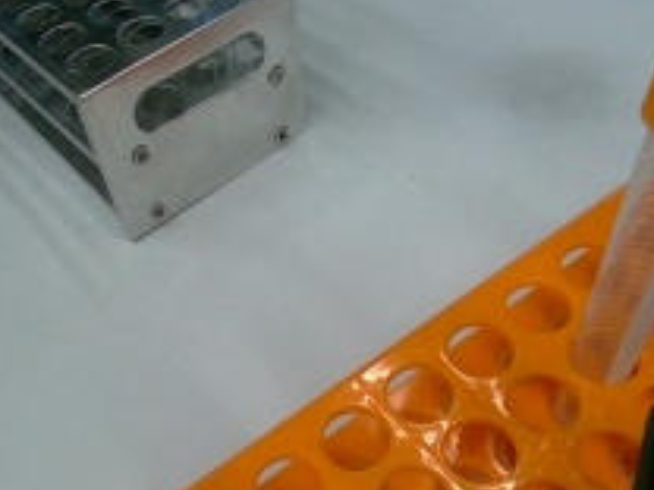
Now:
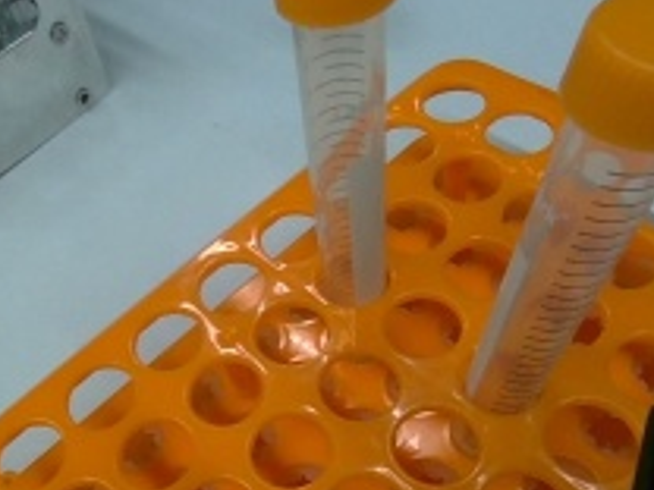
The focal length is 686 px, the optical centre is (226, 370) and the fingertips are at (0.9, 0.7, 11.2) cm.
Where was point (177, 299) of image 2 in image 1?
[420, 356]
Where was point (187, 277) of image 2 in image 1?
[425, 337]
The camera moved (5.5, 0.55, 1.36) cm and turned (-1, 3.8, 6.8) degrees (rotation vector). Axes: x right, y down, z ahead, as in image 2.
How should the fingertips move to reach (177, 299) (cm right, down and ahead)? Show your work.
In image 1: (420, 356)
Lens distortion: small
With the camera's turn undone = (420, 356) rotated by (1, -3.8, -6.8) degrees = (368, 325)
Parallax in x = 368 - 177 = 191 px
Pixels from centre = 368 - 226 = 142 px
Depth = (focal length · move right - pixels from centre · move ahead) / parallax = (686 · 5.5 - 142 · 1.36) / 191 = (3773 - 193.12) / 191 = 3579.88 / 191 = 18.7 cm
Right of the camera = (x - centre x) · depth / focal length = (177 - 226) · 18.7 / 686 = -1.3 cm
Down from the camera = (y - centre y) · depth / focal length = (299 - 370) · 18.7 / 686 = -1.9 cm
Offset = (right, down, depth) - fingertips = (-1.3, -1.9, 18.7) - (0.9, 0.7, 11.2) = (-2.2, -2.6, 7.5) cm
Between the fingers? no
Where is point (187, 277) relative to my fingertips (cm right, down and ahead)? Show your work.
In image 1: (425, 337)
Lens distortion: small
With the camera's turn undone = (425, 337) rotated by (1, -3.8, -6.8) degrees = (371, 305)
Parallax in x = 371 - 187 = 184 px
Pixels from centre = 371 - 226 = 145 px
Depth = (focal length · move right - pixels from centre · move ahead) / parallax = (686 · 5.5 - 145 · 1.36) / 184 = (3773 - 197.2) / 184 = 3575.8 / 184 = 19.4 cm
Right of the camera = (x - centre x) · depth / focal length = (187 - 226) · 19.4 / 686 = -1.1 cm
Down from the camera = (y - centre y) · depth / focal length = (277 - 370) · 19.4 / 686 = -2.6 cm
Offset = (right, down, depth) - fingertips = (-1.1, -2.6, 19.4) - (0.9, 0.7, 11.2) = (-2.0, -3.3, 8.2) cm
Between the fingers? no
